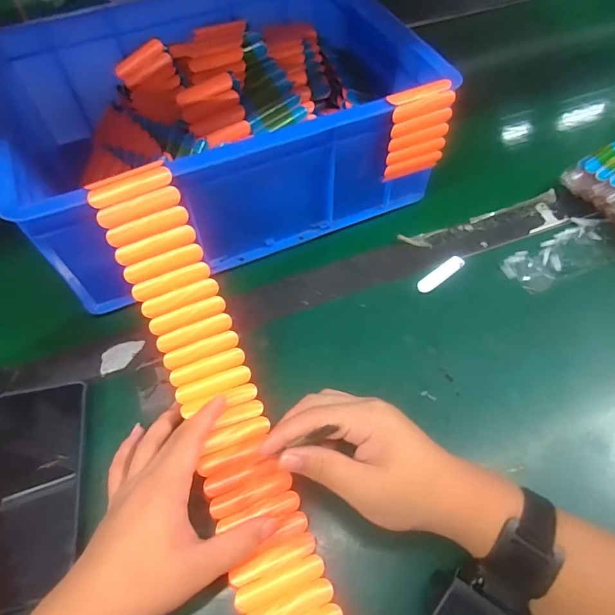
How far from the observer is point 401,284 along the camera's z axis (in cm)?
46.7

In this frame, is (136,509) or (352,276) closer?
(136,509)

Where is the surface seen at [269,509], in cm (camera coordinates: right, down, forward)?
(-2.8, 14.9, 33.8)

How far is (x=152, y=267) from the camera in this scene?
372mm

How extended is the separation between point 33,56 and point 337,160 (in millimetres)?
356

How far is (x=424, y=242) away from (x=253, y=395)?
24.6cm

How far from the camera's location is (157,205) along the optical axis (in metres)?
0.361

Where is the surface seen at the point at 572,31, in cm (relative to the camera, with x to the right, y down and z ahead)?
(85.4, -88.9, 147.6)

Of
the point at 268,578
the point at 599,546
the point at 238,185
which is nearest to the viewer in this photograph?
the point at 599,546

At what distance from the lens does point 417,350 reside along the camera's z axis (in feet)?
1.408

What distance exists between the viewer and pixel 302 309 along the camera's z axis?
45.5 centimetres

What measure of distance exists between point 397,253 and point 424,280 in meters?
0.046

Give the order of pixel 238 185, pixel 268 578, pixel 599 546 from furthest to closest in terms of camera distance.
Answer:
pixel 238 185 > pixel 268 578 > pixel 599 546

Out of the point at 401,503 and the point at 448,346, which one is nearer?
the point at 401,503

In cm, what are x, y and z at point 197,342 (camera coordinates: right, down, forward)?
(-9.3, 3.0, 38.6)

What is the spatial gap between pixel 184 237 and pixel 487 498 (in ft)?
0.947

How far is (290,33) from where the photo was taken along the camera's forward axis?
539mm

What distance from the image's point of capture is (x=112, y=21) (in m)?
0.524

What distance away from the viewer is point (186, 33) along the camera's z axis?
1.854ft

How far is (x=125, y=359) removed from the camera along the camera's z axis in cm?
43.3

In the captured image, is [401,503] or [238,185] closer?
[401,503]

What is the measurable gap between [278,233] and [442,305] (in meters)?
0.184

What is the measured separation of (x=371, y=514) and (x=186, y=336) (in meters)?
0.200
